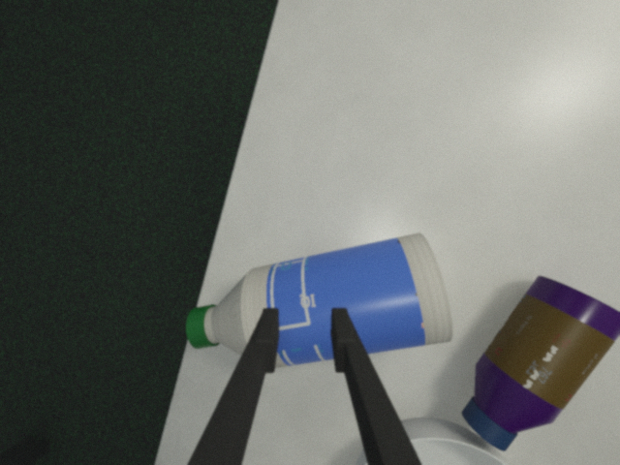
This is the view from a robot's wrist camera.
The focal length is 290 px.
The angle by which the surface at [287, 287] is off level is 39°.
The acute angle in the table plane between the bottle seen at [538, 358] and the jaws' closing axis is 60°.
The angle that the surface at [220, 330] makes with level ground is 34°.
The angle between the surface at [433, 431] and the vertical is 6°.
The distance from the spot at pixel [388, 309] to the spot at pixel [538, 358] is 0.10 m.
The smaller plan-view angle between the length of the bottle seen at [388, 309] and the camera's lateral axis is 13°.
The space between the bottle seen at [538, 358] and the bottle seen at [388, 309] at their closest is 0.04 m.
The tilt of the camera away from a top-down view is 9°.
